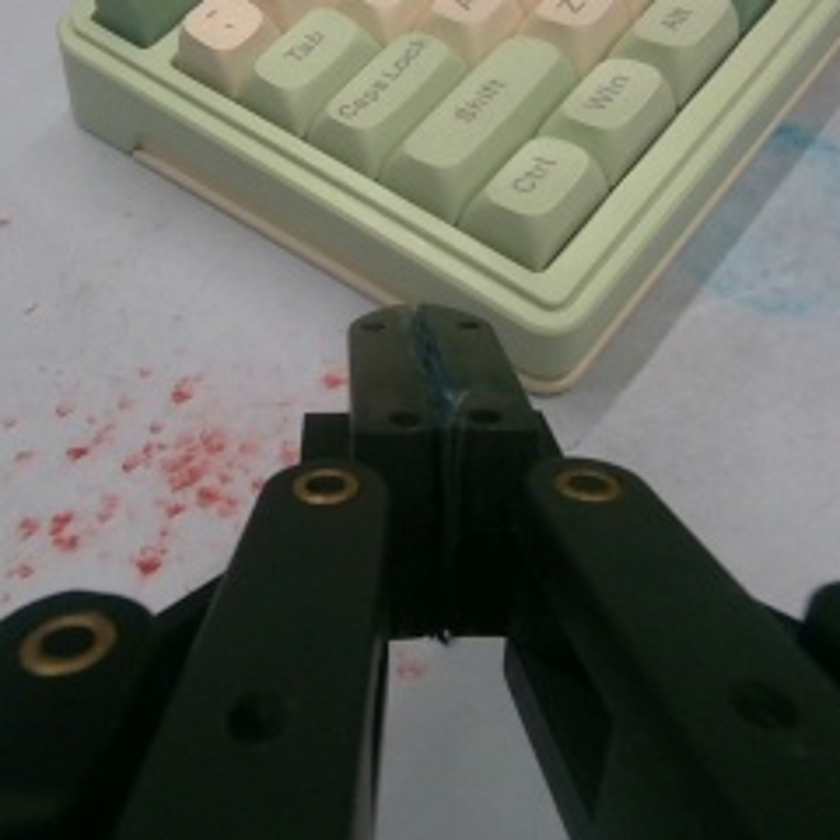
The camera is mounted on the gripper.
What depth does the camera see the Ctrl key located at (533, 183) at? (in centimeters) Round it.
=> About 13 centimeters
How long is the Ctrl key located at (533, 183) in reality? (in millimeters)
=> About 22 millimeters
